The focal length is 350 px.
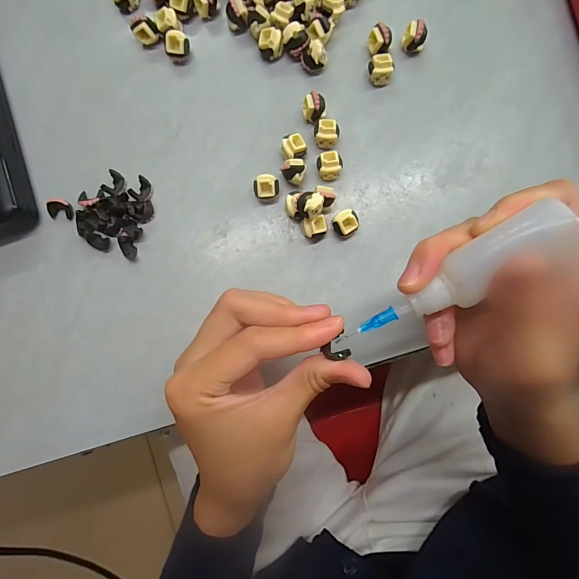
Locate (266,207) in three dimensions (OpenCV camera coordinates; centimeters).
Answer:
(-1.6, -5.5, 23.1)

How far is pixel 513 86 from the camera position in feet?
0.755

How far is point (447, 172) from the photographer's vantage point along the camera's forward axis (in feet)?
0.752

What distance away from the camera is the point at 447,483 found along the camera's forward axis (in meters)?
0.351

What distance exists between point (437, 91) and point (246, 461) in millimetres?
256

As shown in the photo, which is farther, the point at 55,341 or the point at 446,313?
the point at 55,341

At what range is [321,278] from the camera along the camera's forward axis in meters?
0.228

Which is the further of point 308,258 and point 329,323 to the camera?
point 308,258

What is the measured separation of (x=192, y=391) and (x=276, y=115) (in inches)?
7.33

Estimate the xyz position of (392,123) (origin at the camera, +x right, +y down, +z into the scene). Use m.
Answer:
(0.069, -0.111, 0.232)

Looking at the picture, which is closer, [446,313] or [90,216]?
[446,313]

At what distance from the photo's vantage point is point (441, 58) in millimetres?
232

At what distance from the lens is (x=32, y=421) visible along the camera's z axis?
0.231m

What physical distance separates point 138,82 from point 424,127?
0.656ft

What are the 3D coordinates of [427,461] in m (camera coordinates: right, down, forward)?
(0.152, 0.190, 0.382)

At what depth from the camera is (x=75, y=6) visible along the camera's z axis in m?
0.247

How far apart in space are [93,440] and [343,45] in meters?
0.311

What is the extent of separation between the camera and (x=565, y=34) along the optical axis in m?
0.229

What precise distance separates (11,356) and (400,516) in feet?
1.209

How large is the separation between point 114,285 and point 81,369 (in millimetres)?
59

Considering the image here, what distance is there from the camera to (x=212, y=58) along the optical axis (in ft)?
0.794
